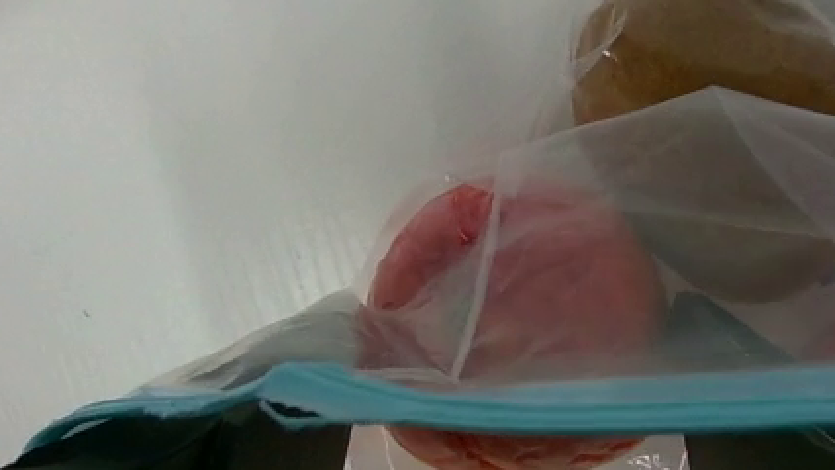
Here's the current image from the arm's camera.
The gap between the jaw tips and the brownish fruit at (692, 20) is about 6.5 cm.
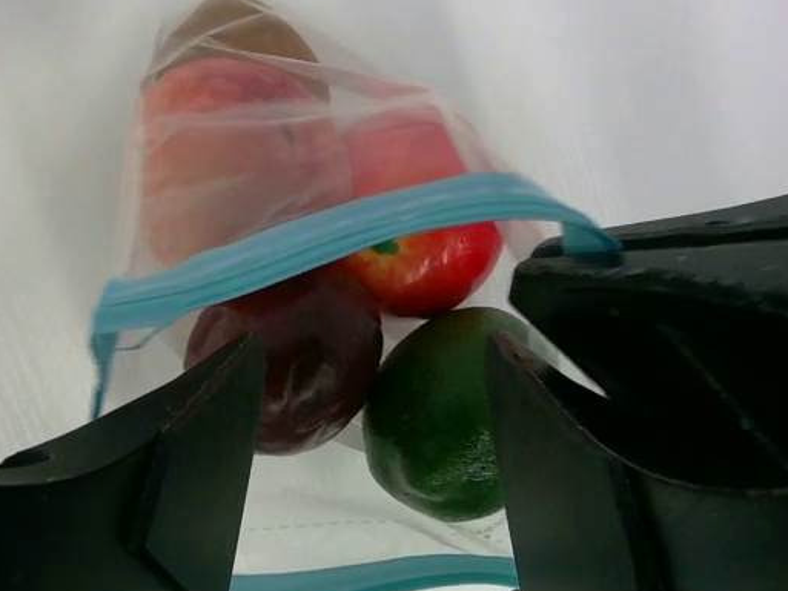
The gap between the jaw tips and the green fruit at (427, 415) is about 3.6 cm.
